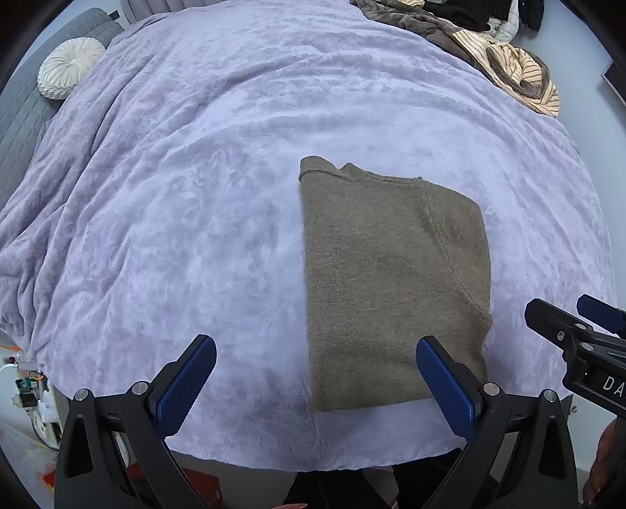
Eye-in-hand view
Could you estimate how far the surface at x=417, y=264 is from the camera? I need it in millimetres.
247 millimetres.
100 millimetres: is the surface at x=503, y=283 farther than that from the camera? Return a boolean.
True
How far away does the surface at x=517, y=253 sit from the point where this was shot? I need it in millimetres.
270 millimetres.
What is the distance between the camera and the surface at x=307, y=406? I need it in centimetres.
24.4 centimetres.
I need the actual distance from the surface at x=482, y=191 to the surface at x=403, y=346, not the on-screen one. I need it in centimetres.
28.2 centimetres.
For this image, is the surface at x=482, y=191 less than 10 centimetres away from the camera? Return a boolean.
False
